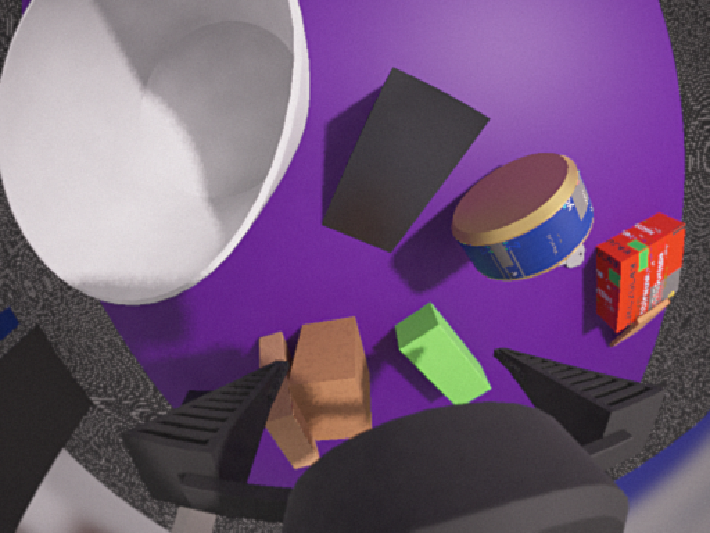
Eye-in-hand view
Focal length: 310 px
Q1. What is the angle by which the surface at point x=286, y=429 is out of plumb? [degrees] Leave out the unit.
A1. 74

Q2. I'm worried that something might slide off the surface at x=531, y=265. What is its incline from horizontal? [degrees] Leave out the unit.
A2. 27

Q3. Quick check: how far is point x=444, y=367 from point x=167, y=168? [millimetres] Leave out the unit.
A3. 256

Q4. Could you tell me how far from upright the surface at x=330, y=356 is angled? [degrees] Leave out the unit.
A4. 0

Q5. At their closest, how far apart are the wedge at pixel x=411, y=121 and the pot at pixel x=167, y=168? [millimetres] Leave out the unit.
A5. 29

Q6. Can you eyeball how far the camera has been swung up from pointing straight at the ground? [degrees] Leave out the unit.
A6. 24

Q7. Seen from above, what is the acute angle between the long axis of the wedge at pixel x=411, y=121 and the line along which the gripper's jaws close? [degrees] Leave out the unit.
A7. 65

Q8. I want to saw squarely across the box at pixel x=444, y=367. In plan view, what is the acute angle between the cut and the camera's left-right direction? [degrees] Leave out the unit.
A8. 40

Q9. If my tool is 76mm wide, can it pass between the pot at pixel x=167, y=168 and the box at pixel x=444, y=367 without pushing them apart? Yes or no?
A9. yes

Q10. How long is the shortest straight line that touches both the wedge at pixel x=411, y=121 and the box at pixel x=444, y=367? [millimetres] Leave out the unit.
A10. 52

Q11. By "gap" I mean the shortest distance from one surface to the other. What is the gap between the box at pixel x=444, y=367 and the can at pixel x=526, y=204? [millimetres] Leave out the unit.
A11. 50

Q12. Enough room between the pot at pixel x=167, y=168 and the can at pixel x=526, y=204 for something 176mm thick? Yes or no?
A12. no

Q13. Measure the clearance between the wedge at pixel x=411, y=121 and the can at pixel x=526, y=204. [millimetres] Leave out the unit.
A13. 18

